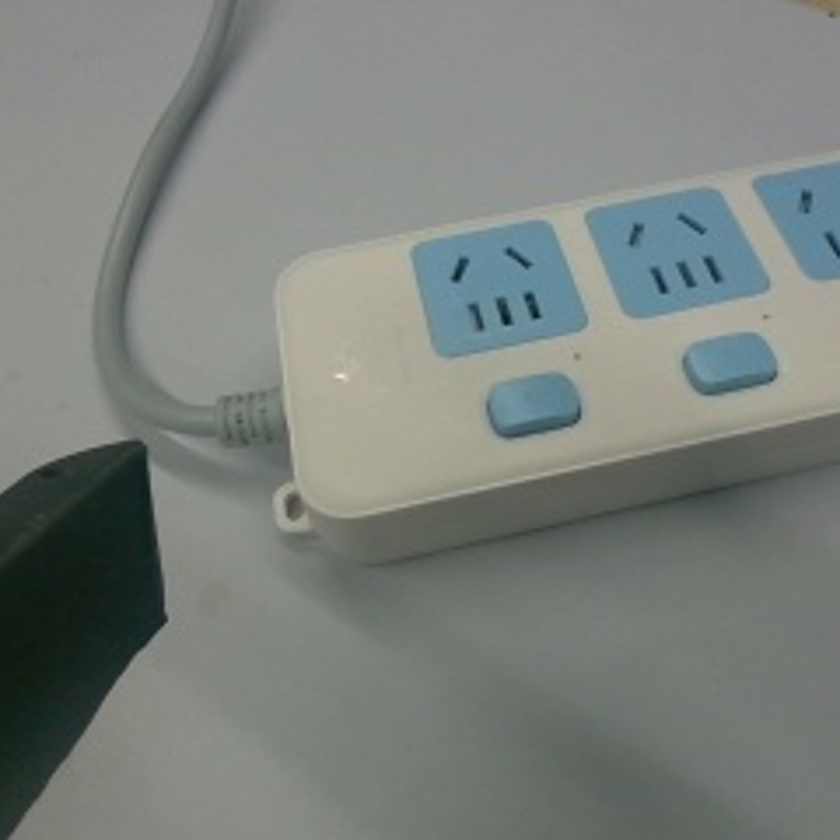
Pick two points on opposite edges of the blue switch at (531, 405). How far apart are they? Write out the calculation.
True span ≈ 1.7 cm
Edge pixels: (492, 413), (574, 397)
Span in the image = √((574 - 492)² + (413 - 397)²) = 84 px
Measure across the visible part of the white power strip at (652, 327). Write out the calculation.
True span ≈ 7.2 cm
Edge pixels: (624, 195), (688, 493)
Span in the image = √((688 - 624)² + (493 - 195)²) = 305 px
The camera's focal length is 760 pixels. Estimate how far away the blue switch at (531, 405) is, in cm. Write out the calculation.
Distance from the camera = focal length · true span / span in the image = 760 · 1.7 / 84 = 15.4 cm
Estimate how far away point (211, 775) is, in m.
0.15
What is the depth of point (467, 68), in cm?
26.3
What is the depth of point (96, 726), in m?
0.16
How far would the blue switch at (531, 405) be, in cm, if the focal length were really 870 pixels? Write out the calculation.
Distance from the camera = focal length · true span / span in the image = 870 · 1.7 / 84 = 17.6 cm
